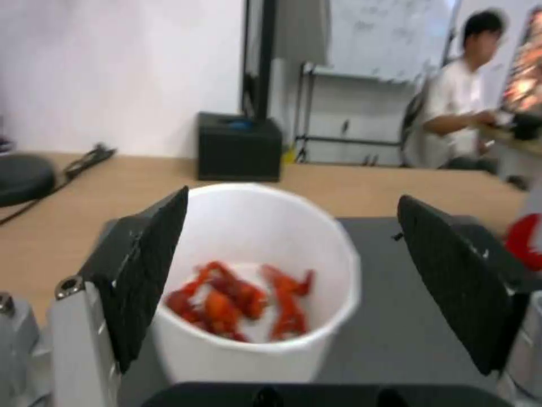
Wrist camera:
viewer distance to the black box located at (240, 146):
24.7 inches
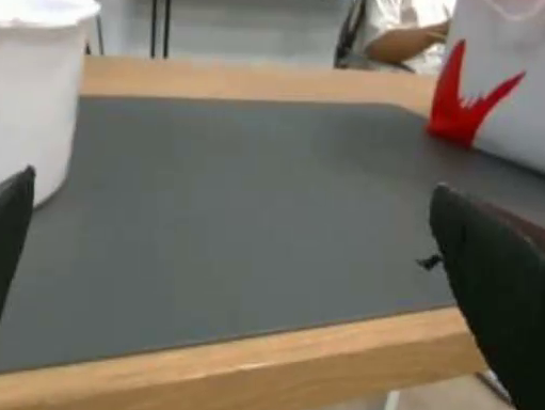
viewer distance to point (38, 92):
10.9 inches
